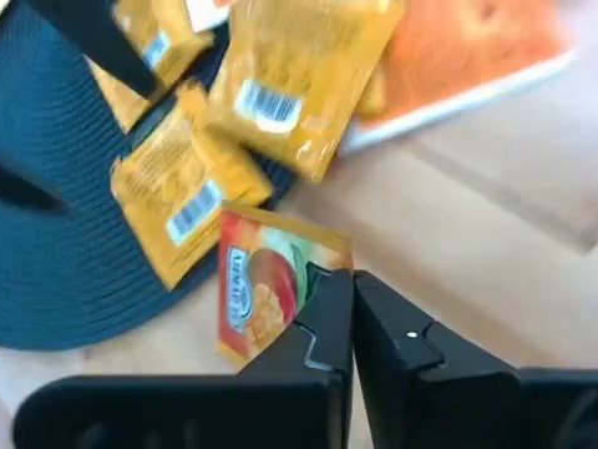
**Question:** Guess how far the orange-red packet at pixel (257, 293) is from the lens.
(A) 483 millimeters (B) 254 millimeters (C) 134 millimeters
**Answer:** C

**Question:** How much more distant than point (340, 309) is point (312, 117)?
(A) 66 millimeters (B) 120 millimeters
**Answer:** A

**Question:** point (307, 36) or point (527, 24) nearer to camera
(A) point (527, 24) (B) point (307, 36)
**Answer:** A

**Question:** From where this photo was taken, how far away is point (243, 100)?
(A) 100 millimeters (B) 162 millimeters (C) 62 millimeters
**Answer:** B

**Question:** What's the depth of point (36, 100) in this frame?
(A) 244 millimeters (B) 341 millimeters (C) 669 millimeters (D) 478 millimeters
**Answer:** A

